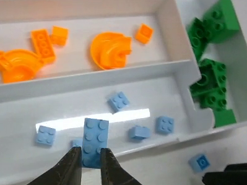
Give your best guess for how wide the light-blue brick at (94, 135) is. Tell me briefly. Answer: Roughly 1.5 centimetres.
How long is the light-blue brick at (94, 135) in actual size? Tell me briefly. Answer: 3.1 centimetres or so.
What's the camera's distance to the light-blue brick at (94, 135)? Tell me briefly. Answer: About 15.4 centimetres from the camera.
